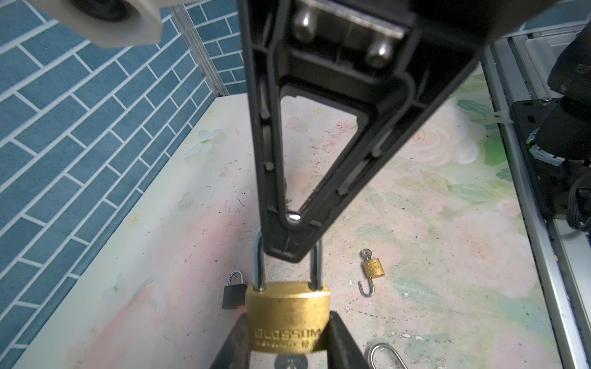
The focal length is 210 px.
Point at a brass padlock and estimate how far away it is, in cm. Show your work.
Pixel: (288, 308)
Edge pixels: (248, 288), (329, 297)
Span in pixels = √((329 - 248)² + (297 - 288)²) = 81 px
True span ≈ 3.5 cm
Distance = focal length × true span / span in pixels = 210 × 3.5 / 81 = 9.1 cm
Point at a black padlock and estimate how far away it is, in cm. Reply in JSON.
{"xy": [235, 291], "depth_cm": 29.7}
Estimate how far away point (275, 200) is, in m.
0.073
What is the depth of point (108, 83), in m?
0.465
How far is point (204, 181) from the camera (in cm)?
47.6
